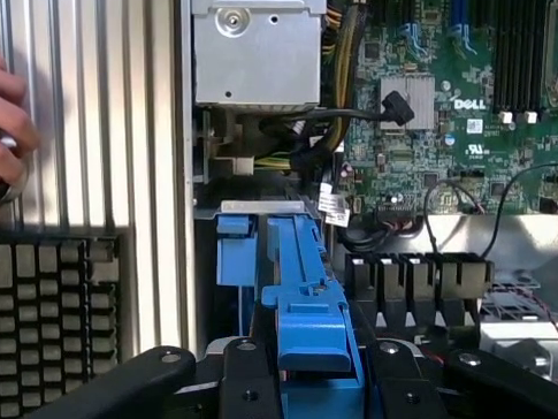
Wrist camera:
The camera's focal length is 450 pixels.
<question>The black keyboard at pixel (45, 320): more than 0.29 m from the lens or not? True or false? If it isn't there, say 'NOT_FOUND'.</question>
<answer>true</answer>
<question>Can you tell how far the point at (222, 303) is from the camera? Give it in m. Number only.</question>
<answer>0.295</answer>
